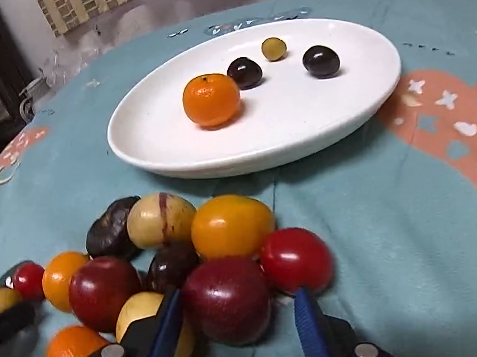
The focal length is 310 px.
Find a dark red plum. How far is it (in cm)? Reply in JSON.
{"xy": [227, 307], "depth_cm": 11.0}
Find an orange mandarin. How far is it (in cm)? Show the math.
Pixel: (211, 100)
Edge pixels: (183, 107), (240, 96)
Span in the image = √((240 - 183)² + (107 - 96)²) = 58 px
Actual span ≈ 4.5 cm
Distance from the camera = focal length × actual span / span in the image = 310 × 4.5 / 58 = 24.1 cm
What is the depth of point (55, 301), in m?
0.158
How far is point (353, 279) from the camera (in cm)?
13.2
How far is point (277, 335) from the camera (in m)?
0.128
